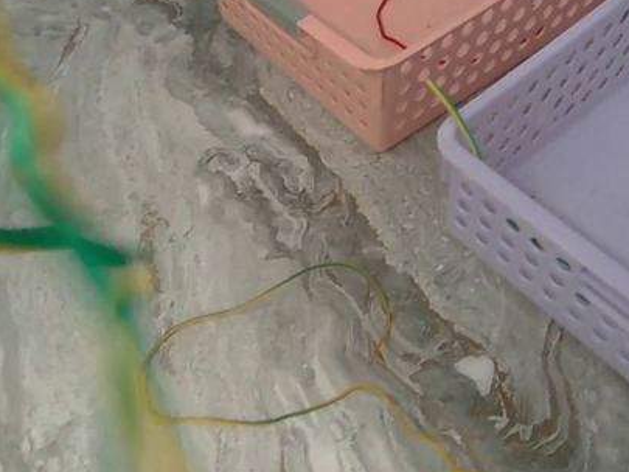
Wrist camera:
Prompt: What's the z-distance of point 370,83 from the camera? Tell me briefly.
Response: Somewhere near 35.2 cm.

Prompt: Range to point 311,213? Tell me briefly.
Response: The depth is 38.3 cm.

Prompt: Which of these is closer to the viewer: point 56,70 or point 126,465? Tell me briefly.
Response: I'd say point 126,465.

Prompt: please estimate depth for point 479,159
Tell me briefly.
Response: It's about 30.0 cm away.

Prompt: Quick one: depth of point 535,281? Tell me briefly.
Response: Point 535,281 sits about 32.0 cm away.

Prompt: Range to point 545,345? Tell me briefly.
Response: Roughly 32.6 cm.

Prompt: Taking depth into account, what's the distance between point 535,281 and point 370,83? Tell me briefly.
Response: Approximately 13.9 cm.

